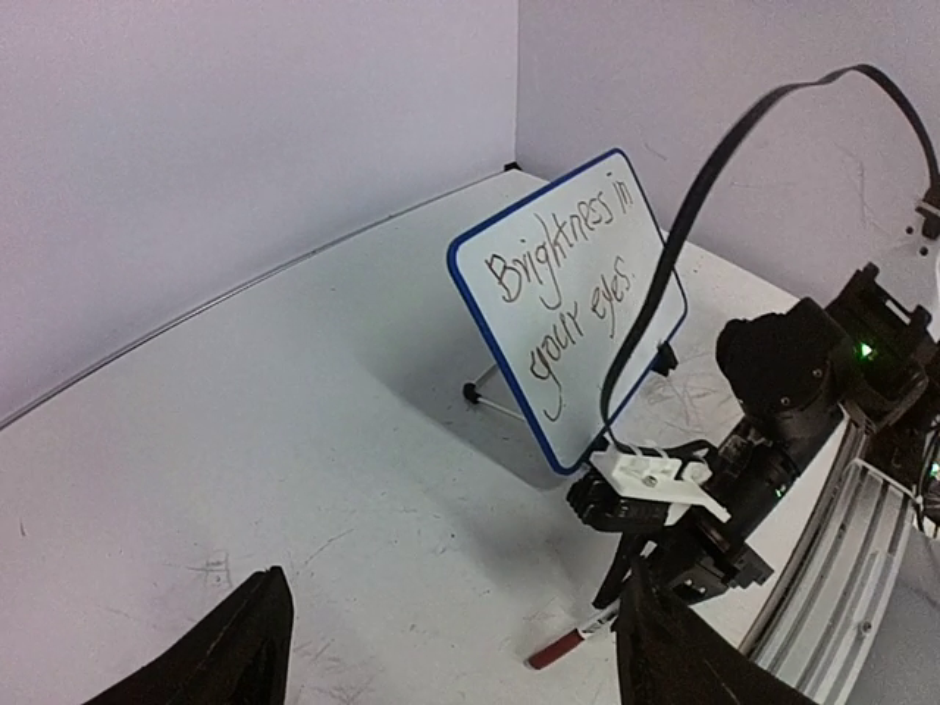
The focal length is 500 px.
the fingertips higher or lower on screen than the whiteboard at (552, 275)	lower
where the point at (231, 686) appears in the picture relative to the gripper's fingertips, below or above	below
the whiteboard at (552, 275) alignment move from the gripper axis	7.5 cm to the right, 3.3 cm down
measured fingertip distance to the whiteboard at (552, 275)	32.9 cm
